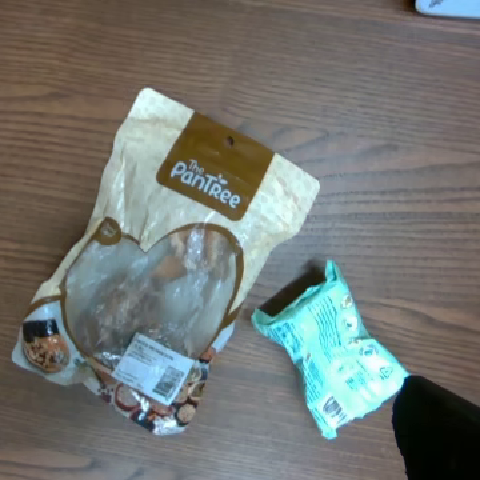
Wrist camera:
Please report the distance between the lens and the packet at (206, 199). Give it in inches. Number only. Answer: 12.1
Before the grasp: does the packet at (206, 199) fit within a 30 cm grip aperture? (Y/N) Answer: Y.
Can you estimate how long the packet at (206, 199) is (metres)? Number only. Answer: 0.218
